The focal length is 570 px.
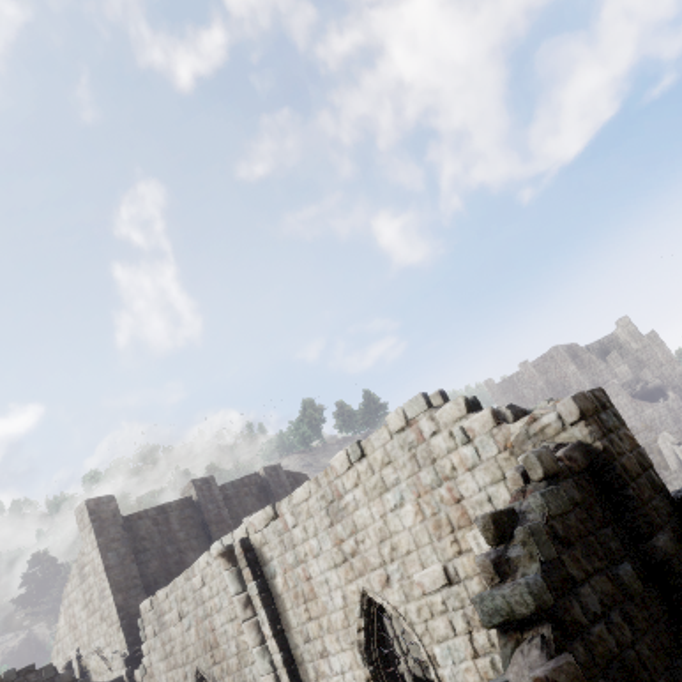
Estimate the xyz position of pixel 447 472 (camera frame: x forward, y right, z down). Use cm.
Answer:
(1062, 199, 256)

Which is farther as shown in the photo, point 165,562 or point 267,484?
point 267,484

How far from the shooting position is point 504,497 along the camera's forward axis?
9852mm

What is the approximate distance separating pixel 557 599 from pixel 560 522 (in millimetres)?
1133

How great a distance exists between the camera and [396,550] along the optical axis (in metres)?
11.5

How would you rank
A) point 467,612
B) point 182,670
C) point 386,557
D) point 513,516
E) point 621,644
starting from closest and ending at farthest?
point 621,644, point 513,516, point 467,612, point 386,557, point 182,670

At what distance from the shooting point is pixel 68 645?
25.1 metres

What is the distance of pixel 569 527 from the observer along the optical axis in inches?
289

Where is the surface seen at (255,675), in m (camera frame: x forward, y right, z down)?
(14.96, -2.33, 9.15)

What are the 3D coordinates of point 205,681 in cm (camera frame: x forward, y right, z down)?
(1701, -418, 1060)

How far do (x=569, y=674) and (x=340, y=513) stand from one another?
284 inches

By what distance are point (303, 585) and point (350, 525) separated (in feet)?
8.21

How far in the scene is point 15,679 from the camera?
1835cm

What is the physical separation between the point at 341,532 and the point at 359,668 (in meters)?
2.93

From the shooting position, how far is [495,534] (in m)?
7.25

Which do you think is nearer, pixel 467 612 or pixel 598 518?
pixel 598 518

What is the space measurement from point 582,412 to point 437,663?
579cm

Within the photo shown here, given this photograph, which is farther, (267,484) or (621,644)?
(267,484)

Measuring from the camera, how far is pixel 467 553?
407 inches

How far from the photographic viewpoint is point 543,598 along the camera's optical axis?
20.3 feet

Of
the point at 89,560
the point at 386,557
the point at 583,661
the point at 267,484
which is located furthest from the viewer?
the point at 267,484

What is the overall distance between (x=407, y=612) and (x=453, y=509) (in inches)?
98.6

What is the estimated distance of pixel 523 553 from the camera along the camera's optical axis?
6.78 m
